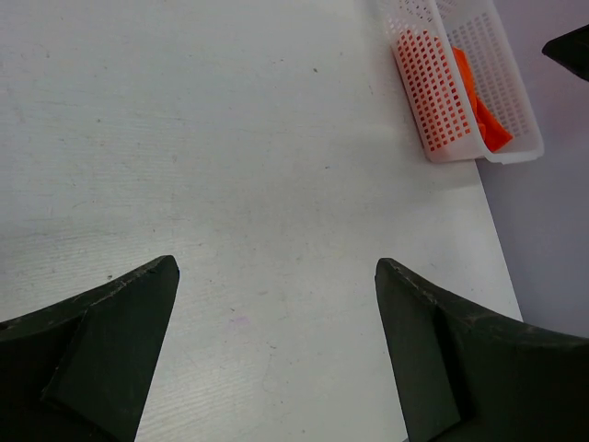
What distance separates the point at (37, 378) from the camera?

0.07 m

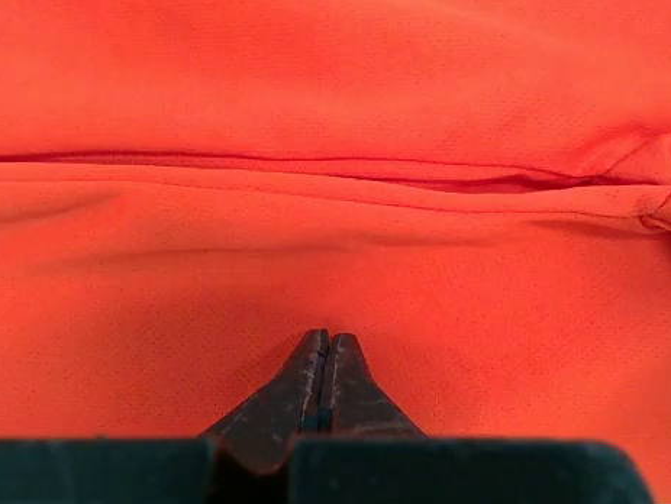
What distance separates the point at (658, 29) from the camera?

0.17 m

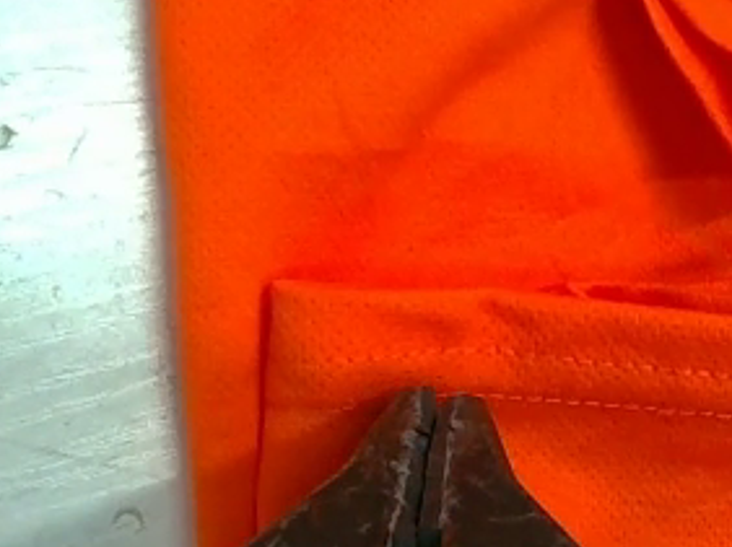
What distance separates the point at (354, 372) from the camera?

0.15 m

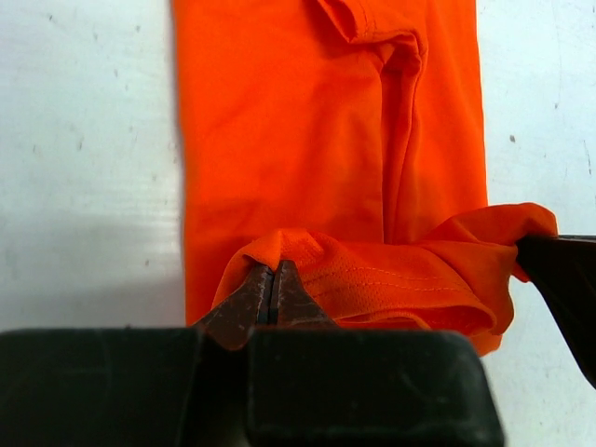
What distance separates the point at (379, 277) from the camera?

0.15 m

